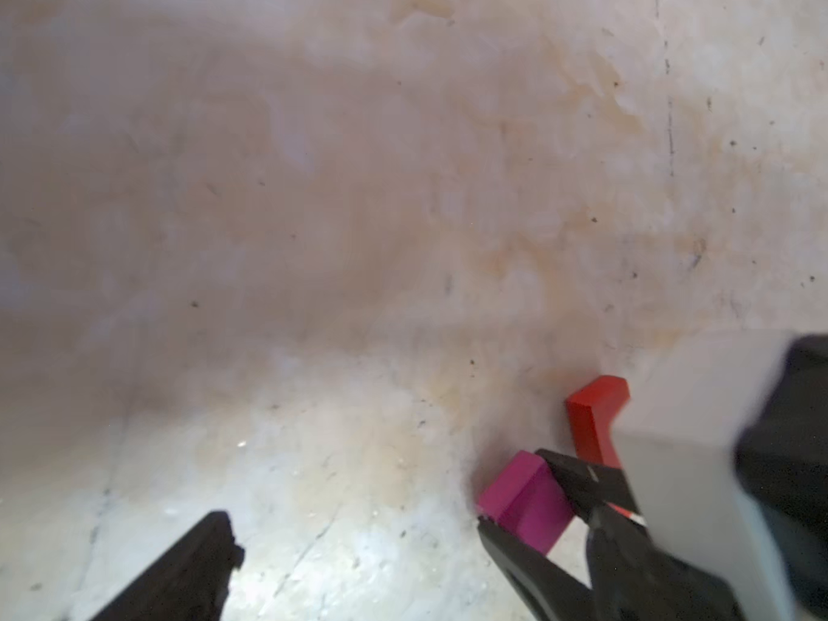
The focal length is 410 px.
Hey, is the held magenta block near (518, 497) within 5.2 cm of your fingertips right now?
No

How far ahead, along the approach direction, is the red-orange block near (597, 412) from the gripper fingers (cm)?
That'd be 8.3 cm.

Sideways distance, fingertips to the red-orange block near (597, 412) (cm)?
Roughly 8.8 cm to the right.

